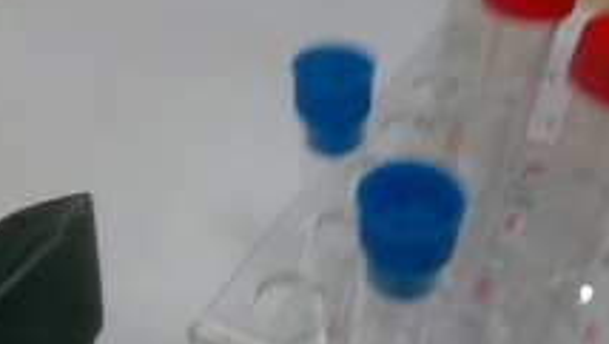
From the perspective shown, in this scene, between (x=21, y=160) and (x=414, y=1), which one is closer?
(x=21, y=160)

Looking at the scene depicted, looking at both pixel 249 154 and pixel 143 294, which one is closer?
pixel 143 294

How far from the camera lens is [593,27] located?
113mm

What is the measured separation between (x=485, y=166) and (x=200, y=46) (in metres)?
0.23

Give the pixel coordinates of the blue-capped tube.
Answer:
[405,234]

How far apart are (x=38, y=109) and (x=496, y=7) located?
0.24 meters

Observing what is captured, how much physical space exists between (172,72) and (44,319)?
0.27 metres

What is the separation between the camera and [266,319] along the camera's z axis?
131mm

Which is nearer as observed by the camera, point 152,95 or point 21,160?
point 21,160

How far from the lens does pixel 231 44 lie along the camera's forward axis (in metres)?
0.35

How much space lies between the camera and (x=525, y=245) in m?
0.15

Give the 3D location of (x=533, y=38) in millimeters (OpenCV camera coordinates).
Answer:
(52, -30, 139)

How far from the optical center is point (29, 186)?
0.26 m

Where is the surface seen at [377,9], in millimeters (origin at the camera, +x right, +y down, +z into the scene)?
(45, -101, 389)

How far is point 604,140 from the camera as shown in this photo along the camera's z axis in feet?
0.39

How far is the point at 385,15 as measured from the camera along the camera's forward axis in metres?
0.38

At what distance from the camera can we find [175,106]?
308mm

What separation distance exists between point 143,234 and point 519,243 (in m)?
0.15
